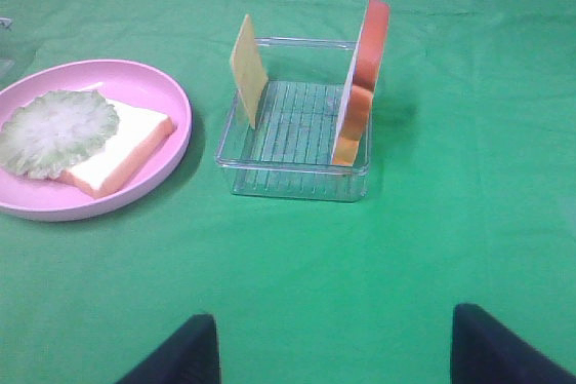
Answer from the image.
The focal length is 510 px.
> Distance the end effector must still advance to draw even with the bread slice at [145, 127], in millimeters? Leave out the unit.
389
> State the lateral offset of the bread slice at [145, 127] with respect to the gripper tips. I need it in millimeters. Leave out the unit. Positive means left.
167
